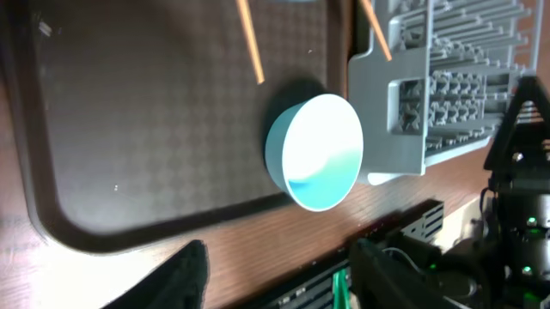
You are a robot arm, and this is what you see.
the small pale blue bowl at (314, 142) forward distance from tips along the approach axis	23.9 centimeters.
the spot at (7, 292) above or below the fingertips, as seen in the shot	Below.
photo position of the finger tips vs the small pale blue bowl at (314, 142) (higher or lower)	Lower.
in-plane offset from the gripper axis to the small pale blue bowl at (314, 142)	4.5 centimeters right, 6.3 centimeters down.
